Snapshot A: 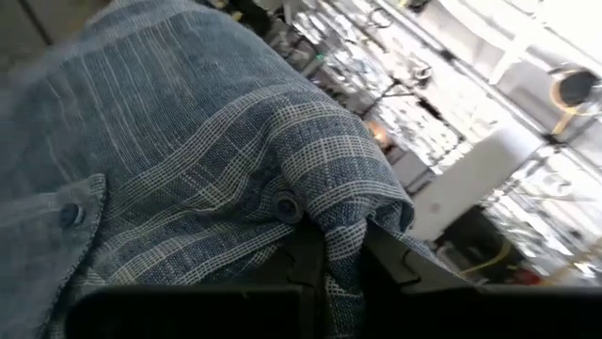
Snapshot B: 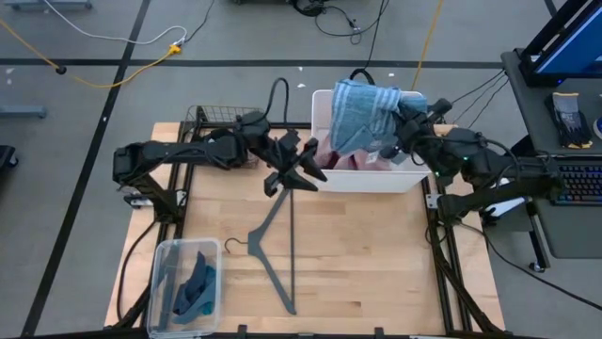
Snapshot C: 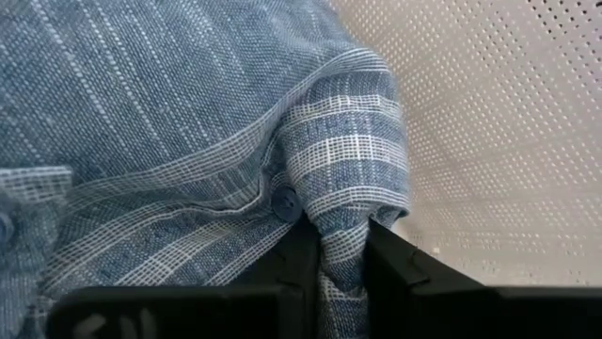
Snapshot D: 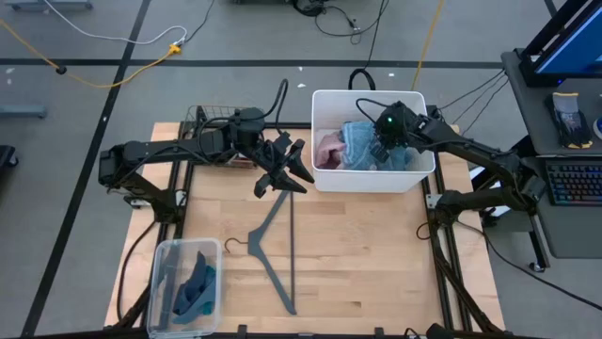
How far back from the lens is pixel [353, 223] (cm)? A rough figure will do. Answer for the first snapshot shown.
8 cm

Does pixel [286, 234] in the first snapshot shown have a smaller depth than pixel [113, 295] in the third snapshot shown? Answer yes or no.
No

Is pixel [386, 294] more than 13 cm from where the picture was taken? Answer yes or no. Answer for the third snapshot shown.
No

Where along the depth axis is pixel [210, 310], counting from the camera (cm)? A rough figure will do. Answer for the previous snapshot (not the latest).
3 cm

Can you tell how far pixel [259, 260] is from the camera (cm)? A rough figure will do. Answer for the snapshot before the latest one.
7 cm

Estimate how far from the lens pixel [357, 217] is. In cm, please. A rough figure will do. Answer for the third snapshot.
8 cm

